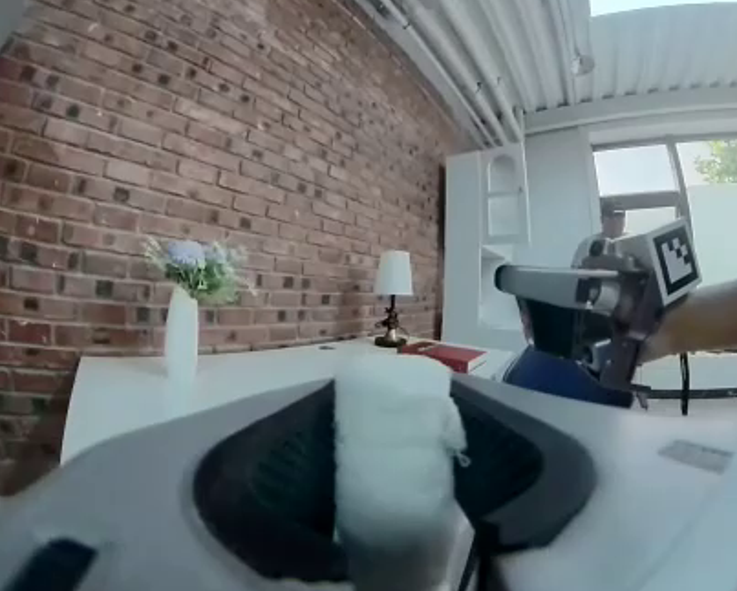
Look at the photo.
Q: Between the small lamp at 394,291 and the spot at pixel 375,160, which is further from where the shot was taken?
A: It would be the spot at pixel 375,160.
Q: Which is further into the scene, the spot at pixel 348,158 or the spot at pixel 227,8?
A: The spot at pixel 348,158 lies farther out.
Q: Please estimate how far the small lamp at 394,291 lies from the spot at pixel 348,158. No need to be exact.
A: Just about 615 mm.
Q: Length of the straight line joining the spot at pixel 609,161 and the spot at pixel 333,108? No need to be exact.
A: My estimate is 2942 mm.
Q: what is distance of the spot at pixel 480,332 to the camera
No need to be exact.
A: About 1625 mm.
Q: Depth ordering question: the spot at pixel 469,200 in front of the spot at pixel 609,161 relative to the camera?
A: Yes
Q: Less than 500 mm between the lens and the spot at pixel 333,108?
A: No
